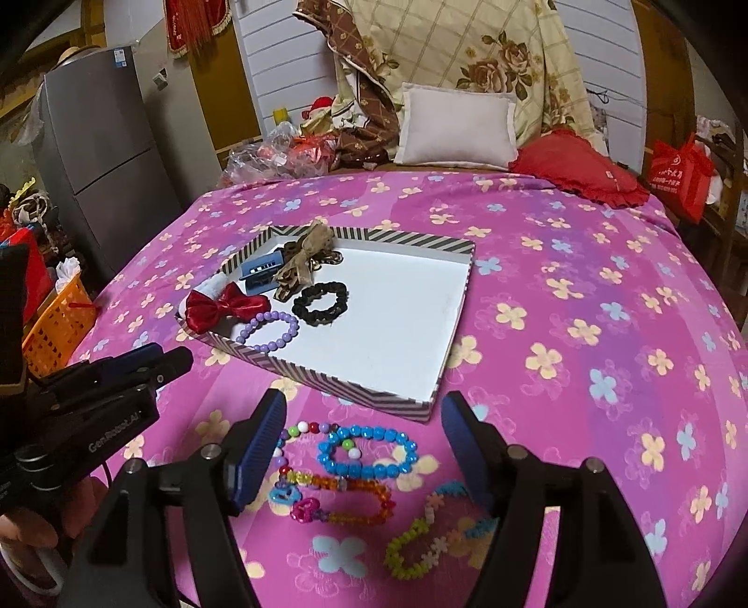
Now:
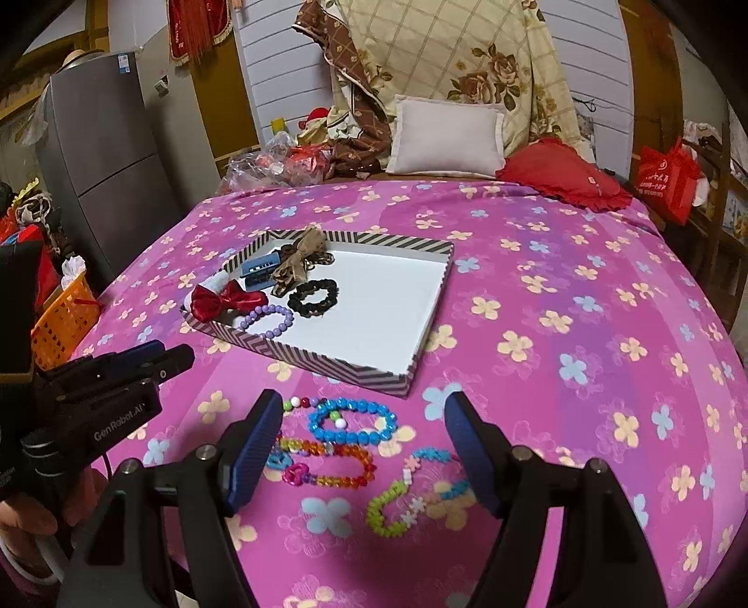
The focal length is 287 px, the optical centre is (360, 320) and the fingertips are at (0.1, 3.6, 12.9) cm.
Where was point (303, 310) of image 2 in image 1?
[309, 318]
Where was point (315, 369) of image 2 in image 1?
[324, 389]
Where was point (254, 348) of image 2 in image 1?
[255, 362]
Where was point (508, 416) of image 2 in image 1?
[537, 442]
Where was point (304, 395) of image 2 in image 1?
[313, 420]
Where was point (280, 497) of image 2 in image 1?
[289, 534]
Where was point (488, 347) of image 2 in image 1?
[516, 362]
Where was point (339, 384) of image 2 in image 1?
[351, 406]
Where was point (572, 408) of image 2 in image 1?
[601, 431]
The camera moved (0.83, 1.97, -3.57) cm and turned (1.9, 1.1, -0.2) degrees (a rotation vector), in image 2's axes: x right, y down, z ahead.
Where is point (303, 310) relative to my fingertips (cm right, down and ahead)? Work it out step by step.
Match in image 1: (309, 318)
Lens distortion: small
Without the rotation = (309, 318) rotated by (-1.9, -1.1, 0.2) degrees = (303, 327)
Parallax in y = 327 − 310 = 17 px
Pixels from centre = 327 − 320 = 7 px
Depth = (focal length × move down − pixels from centre × move ahead) / parallax = (287 × 1.97 − 7 × (-3.57)) / 17 = (565.39 − (-24.99)) / 17 = 590.38 / 17 = 34.7 cm
Right of the camera = (x − centre x) × depth / focal length = (303 − 360) × 34.7 / 287 = -6.9 cm
Down from the camera = (y − centre y) × depth / focal length = (310 − 320) × 34.7 / 287 = -1.2 cm
From the fingertips = (right, down, depth) − fingertips = (-6.9, -1.2, 34.7) − (0.1, 3.6, 12.9) = (-7.0, -4.8, 21.8) cm
Is that point where the fingertips would close? no
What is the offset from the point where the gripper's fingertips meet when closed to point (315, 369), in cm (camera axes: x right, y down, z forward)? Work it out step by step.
Match in image 1: (324, 389)
Lens distortion: small
Without the rotation = (324, 389) rotated by (-1.9, -1.1, 0.2) degrees = (318, 399)
Parallax in y = 399 − 369 = 30 px
Pixels from centre = 399 − 320 = 79 px
Depth = (focal length × move down − pixels from centre × move ahead) / parallax = (287 × 1.97 − 79 × (-3.57)) / 30 = (565.39 − (-282.03)) / 30 = 847.42 / 30 = 28.2 cm
Right of the camera = (x − centre x) × depth / focal length = (315 − 360) × 28.2 / 287 = -4.4 cm
Down from the camera = (y − centre y) × depth / focal length = (369 − 320) × 28.2 / 287 = 4.8 cm
From the fingertips = (right, down, depth) − fingertips = (-4.4, 4.8, 28.2) − (0.1, 3.6, 12.9) = (-4.5, 1.2, 15.3) cm
Is that point where the fingertips would close? no
